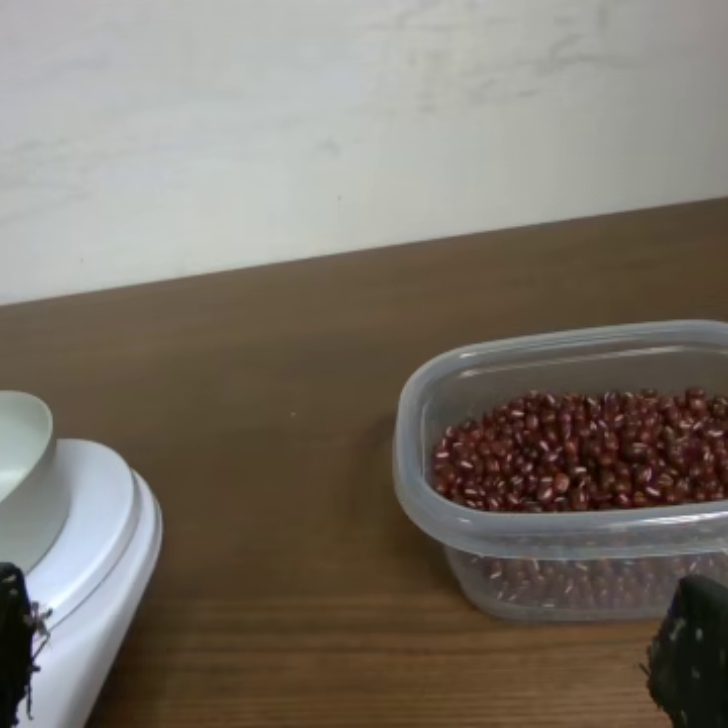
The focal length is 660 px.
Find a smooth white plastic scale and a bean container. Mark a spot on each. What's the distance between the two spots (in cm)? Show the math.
Smooth white plastic scale: pixel (87, 579), depth: about 27.7 cm
Bean container: pixel (565, 567), depth: about 22.6 cm
Difference in the image plane: about 18.7 cm
Depth difference = 27.7 - 22.6 = 5.1 cm
Straight-line distance = sqrt(difference in the image plane^2 + depth difference^2) = sqrt(18.7^2 + 5.1^2) = 19.4 cm
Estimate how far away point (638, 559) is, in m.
0.210
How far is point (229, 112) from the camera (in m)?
0.557
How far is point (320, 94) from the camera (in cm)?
54.5
